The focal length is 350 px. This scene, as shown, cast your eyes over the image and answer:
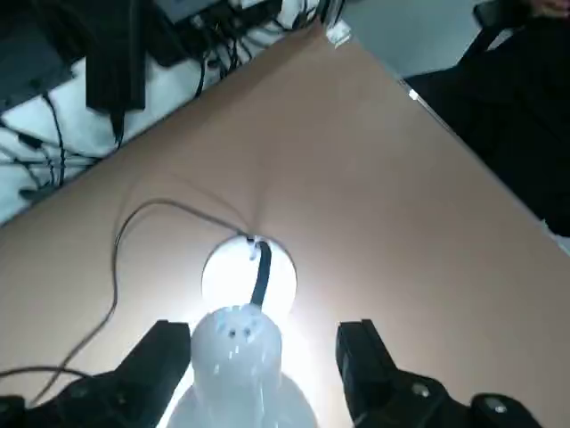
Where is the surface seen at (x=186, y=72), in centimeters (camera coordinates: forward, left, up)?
(60.0, 17.7, 25.4)

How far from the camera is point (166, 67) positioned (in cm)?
59.4

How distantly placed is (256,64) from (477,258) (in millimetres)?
515

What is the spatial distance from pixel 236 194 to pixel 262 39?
0.305 meters

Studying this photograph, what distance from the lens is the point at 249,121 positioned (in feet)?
1.921

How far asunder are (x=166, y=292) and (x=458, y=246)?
47.8 cm

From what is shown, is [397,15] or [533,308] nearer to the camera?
[533,308]

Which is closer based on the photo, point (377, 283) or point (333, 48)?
point (377, 283)

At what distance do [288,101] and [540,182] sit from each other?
660 millimetres

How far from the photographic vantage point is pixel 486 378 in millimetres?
535

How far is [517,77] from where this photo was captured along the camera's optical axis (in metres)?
0.806

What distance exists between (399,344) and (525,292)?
9.84 inches

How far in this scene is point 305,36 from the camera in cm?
64.9

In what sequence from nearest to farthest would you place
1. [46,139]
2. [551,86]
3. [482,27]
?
[46,139] → [551,86] → [482,27]

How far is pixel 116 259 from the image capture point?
0.496 metres

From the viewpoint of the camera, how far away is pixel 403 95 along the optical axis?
650 mm

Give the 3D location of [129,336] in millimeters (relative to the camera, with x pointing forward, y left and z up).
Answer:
(474, 219, -165)

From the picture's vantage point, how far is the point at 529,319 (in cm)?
57.2

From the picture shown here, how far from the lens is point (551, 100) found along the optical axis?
2.509 feet

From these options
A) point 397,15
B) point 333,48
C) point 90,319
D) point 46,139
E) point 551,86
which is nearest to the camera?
point 90,319

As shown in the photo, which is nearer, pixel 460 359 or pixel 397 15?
pixel 460 359

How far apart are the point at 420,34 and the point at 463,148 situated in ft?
4.148

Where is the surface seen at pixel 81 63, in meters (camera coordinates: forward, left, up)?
(0.572, 0.346, 0.258)
